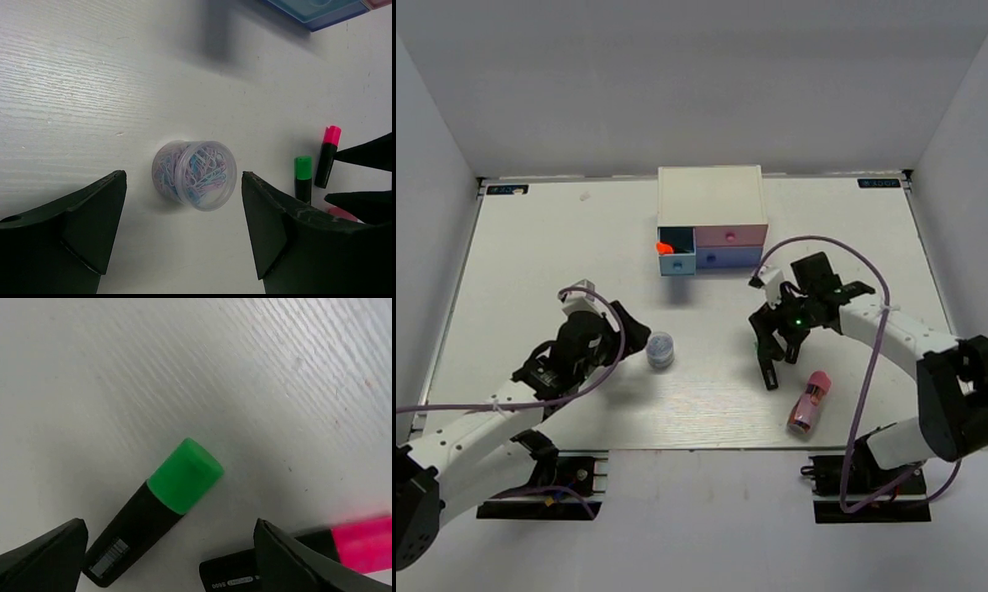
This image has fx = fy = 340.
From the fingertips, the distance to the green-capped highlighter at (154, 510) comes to 3.2 cm.
